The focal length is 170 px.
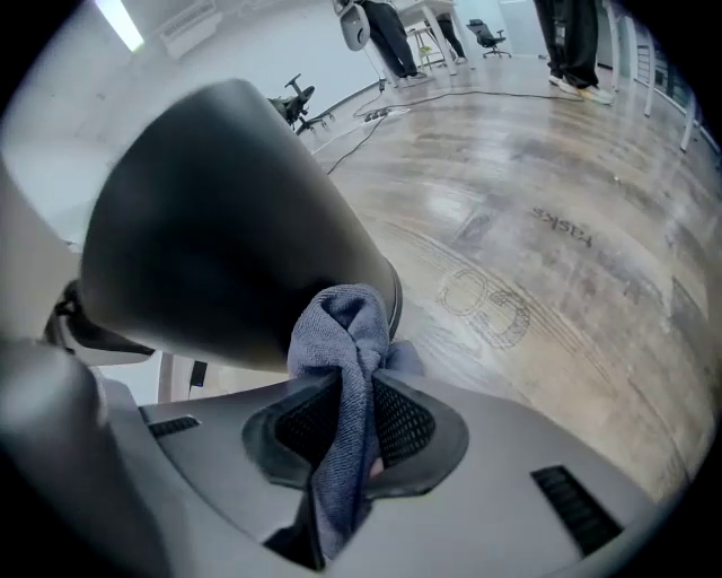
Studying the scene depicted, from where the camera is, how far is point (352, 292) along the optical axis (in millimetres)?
111

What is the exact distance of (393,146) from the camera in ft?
1.48

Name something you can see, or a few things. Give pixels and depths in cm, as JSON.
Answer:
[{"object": "blue cloth", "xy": [342, 334], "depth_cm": 10.7}]

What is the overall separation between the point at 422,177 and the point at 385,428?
41.3 cm

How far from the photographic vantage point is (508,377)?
13.2 cm

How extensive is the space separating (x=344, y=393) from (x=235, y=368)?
1.390 ft

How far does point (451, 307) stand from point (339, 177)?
537mm

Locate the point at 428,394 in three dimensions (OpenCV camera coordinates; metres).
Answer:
(0.033, 0.050, 0.070)

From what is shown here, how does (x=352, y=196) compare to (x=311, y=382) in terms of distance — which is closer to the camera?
(x=311, y=382)

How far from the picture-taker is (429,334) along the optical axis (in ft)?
0.64

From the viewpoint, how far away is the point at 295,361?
3.97 inches

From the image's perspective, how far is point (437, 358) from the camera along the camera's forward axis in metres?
0.18

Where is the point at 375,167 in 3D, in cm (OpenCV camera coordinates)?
(4.7, -34.7, 43.2)

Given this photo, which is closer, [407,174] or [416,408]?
[416,408]

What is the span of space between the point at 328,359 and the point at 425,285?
0.17 meters

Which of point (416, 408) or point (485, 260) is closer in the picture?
point (416, 408)

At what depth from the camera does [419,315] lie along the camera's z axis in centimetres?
21.1

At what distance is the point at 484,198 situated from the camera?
0.23m
